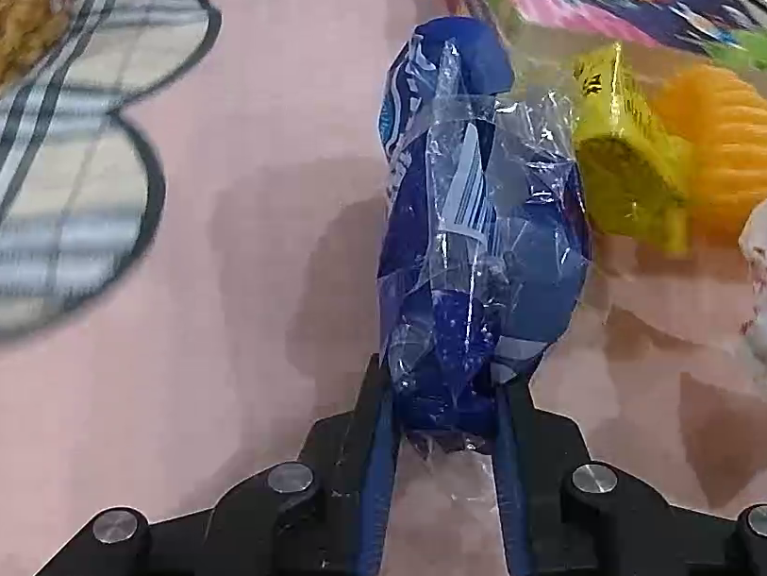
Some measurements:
(1) With x increasing toward the image's left edge, which of the yellow snack wrapper at [631, 161] or the blue plastic wrapper at [484, 246] has the smaller x?
Solution: The yellow snack wrapper
(2) If a plate must go to the left of both the yellow snack wrapper at [631, 161] and the blue plastic wrapper at [484, 246] in the image, which one must it go beside, the blue plastic wrapper at [484, 246] or the yellow snack wrapper at [631, 161]?
Solution: The blue plastic wrapper
